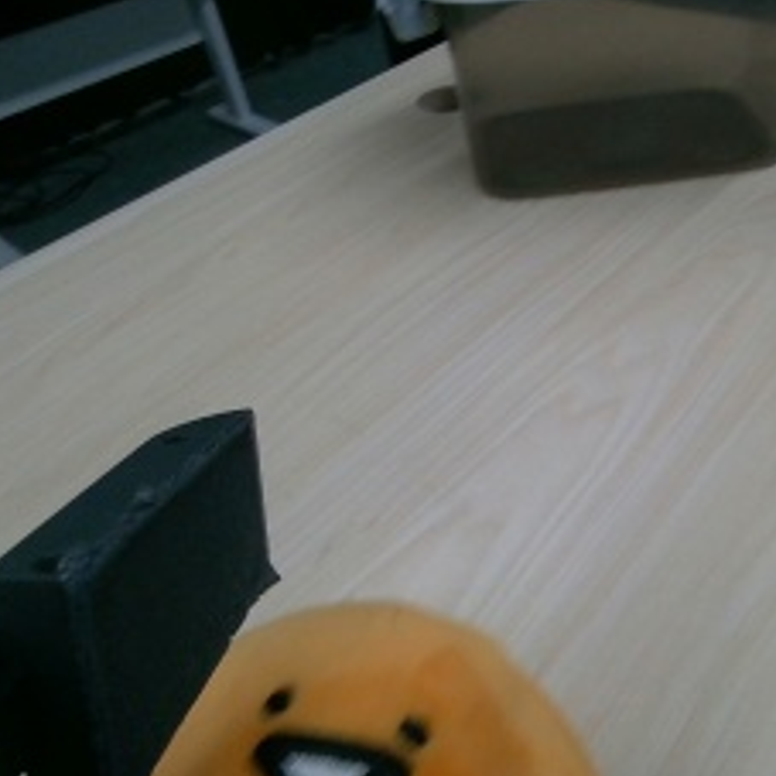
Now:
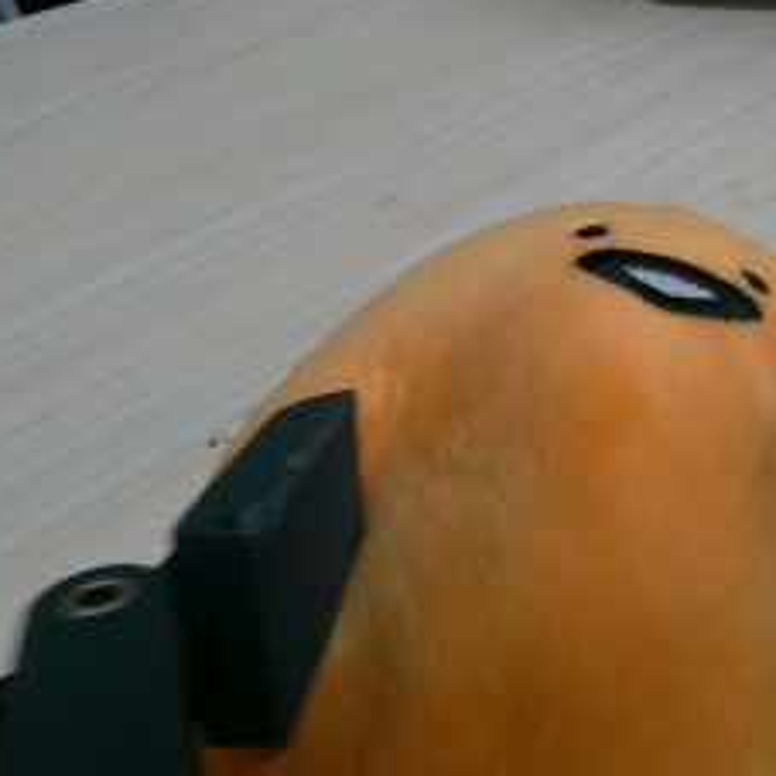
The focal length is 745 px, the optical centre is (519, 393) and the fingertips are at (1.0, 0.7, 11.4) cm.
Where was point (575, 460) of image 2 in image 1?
out of view
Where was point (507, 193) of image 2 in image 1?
[353, 446]
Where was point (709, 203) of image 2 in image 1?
[533, 426]
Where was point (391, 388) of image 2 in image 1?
out of view
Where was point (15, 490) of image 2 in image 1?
out of view
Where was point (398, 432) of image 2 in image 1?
out of view
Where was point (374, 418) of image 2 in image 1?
out of view
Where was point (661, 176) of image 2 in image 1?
[493, 402]
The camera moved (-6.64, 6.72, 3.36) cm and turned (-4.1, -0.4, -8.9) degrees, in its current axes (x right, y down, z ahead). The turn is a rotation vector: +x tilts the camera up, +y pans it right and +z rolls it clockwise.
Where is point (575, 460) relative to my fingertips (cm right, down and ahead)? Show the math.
Match in image 1: out of view, so can't triangulate
Depth by eye ≈ 9.3 cm
Right of the camera = (x − centre x) × depth ÷ focal length = (575 − 519) × 9.3 ÷ 745 = 0.7 cm
Down from the camera = (y − centre y) × depth ÷ focal length = (460 − 393) × 9.3 ÷ 745 = 0.8 cm
From the fingertips = (right, down, depth) − fingertips = (0.7, 0.8, 9.3) − (1.0, 0.7, 11.4) = (-0.3, 0.1, -2.1) cm
Is that point where the fingertips would close? yes
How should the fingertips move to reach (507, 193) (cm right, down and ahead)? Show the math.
Match in image 1: (353, 446)
Lens distortion: small
Corrected for the turn = (353, 446) rotated by (4.1, 0.4, 8.9) degrees = (357, 367)
Shift in y = 367 − 193 = 174 px
Pixels from centre = 367 − 393 = -26 px
Depth = (focal length × move down − pixels from centre × move ahead) ÷ shift = (745 × 6.72 − (-26) × 3.36) ÷ 174 = (5006.4 − (-87.36)) ÷ 174 = 5093.76 ÷ 174 = 29.3 cm
Right of the camera = (x − centre x) × depth ÷ focal length = (507 − 519) × 29.3 ÷ 745 = -0.5 cm
Down from the camera = (y − centre y) × depth ÷ focal length = (193 − 393) × 29.3 ÷ 745 = -7.9 cm
From the fingertips = (right, down, depth) − fingertips = (-0.5, -7.9, 29.3) − (1.0, 0.7, 11.4) = (-1.5, -8.6, 17.9) cm
Is that point where the fingertips would close? no
